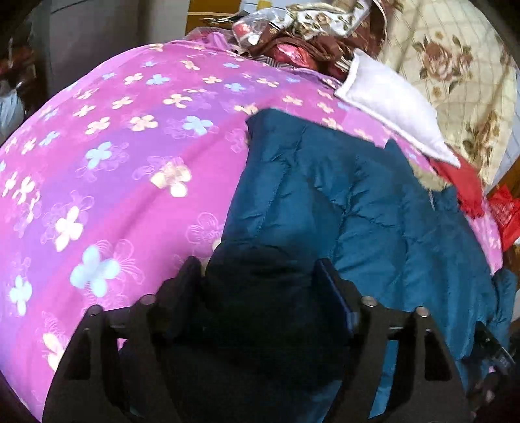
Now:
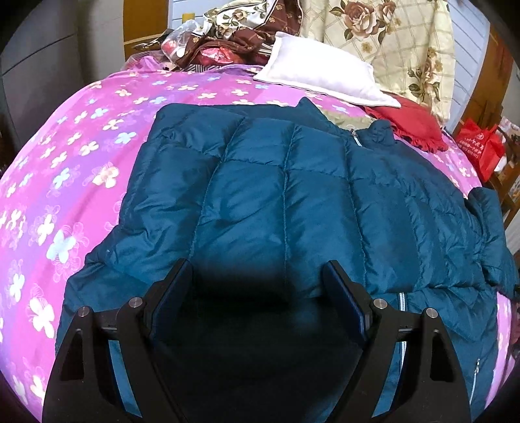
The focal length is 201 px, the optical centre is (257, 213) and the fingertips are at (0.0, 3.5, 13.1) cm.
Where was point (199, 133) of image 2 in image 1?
[328, 171]
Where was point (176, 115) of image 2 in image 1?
[290, 132]
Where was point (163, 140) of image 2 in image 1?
[287, 169]
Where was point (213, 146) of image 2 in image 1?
[339, 193]
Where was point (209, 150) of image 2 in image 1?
[336, 197]
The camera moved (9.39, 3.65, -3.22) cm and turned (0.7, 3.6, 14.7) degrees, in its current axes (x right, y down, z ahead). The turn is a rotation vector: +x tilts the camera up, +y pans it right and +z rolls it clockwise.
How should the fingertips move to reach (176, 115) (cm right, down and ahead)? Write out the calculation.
In image 1: (290, 132)
Lens distortion: too large to triangulate
Depth ≈ 19.3 cm
Right of the camera ≈ -9.1 cm
Down from the camera ≈ -11.0 cm
Offset = (right, down, depth) - fingertips = (-9.1, -11.0, 19.3) - (0.0, 3.5, 13.1) = (-9.1, -14.5, 6.2) cm
If I closed now, would that point be between the fingertips? no
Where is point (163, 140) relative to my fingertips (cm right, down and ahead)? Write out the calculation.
In image 1: (287, 169)
Lens distortion: too large to triangulate
Depth ≈ 16.5 cm
Right of the camera ≈ -8.8 cm
Down from the camera ≈ -6.9 cm
Offset = (right, down, depth) - fingertips = (-8.8, -6.9, 16.5) - (0.0, 3.5, 13.1) = (-8.8, -10.4, 3.4) cm
If I closed now, would that point be between the fingertips? no
